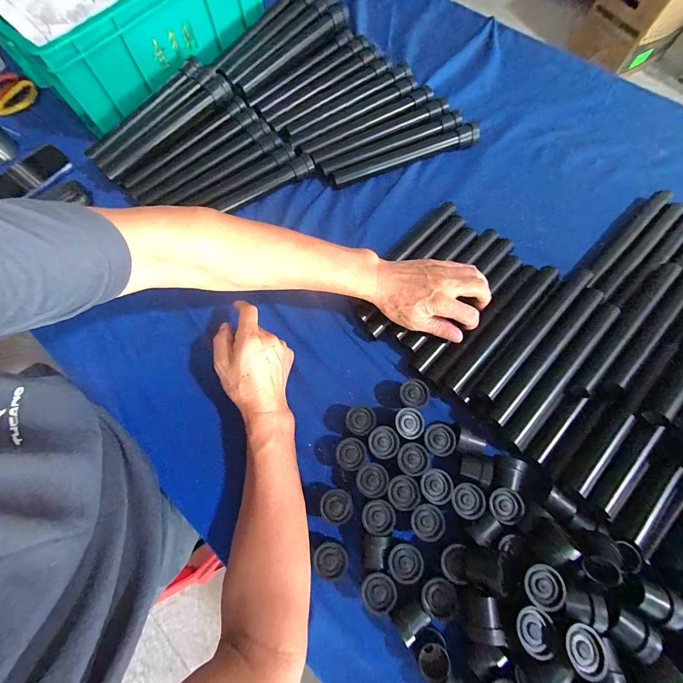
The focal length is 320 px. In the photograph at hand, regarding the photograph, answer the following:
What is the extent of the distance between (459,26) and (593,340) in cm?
67.9

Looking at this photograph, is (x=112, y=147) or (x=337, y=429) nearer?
(x=337, y=429)

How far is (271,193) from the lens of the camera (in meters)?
0.522

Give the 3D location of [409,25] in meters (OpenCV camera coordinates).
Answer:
(0.141, -0.651, 0.661)

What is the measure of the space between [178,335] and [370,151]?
0.420 metres

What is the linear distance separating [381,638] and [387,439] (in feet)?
0.658

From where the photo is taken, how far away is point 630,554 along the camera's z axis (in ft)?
1.061

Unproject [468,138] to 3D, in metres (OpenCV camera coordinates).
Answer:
(0.207, -0.330, 0.524)

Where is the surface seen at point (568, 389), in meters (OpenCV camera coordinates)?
(0.269, 0.057, 0.381)

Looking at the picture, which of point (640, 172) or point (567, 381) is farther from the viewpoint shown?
point (640, 172)

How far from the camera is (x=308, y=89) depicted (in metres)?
0.577

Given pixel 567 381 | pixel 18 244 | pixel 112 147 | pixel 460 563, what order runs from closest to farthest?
pixel 18 244 → pixel 460 563 → pixel 567 381 → pixel 112 147

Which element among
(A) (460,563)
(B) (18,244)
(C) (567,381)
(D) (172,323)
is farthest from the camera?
(D) (172,323)

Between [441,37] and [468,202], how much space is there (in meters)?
0.405

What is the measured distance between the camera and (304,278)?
366 millimetres

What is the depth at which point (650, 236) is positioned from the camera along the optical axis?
0.454 meters

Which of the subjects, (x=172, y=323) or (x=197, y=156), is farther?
(x=197, y=156)

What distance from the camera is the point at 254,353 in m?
0.364

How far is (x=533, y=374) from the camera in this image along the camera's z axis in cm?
38.1

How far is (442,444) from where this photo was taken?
14.53 inches

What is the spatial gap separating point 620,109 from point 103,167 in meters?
0.864

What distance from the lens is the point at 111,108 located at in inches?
21.37

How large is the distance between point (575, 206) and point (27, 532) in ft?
2.309
